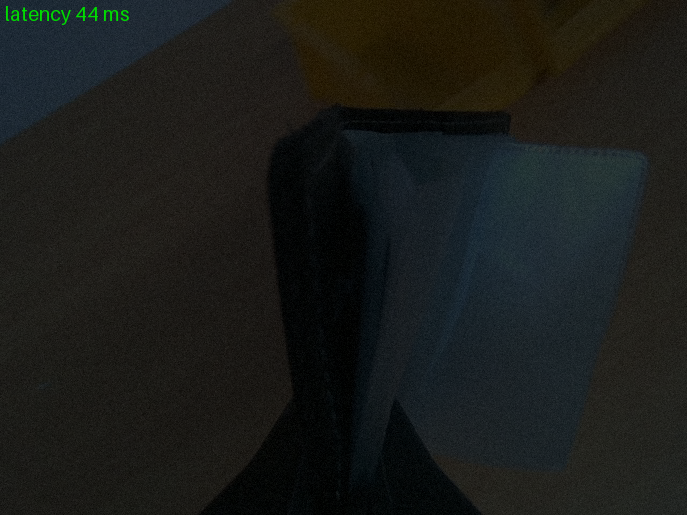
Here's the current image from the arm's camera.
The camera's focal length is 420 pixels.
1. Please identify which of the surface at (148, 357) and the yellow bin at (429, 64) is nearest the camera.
surface at (148, 357)
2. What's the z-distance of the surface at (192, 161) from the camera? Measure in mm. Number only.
388
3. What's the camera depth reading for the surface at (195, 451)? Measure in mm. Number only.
264
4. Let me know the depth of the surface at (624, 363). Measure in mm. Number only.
241
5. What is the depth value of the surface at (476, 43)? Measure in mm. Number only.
325
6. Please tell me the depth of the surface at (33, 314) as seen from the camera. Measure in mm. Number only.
340
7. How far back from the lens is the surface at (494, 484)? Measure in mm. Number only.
225
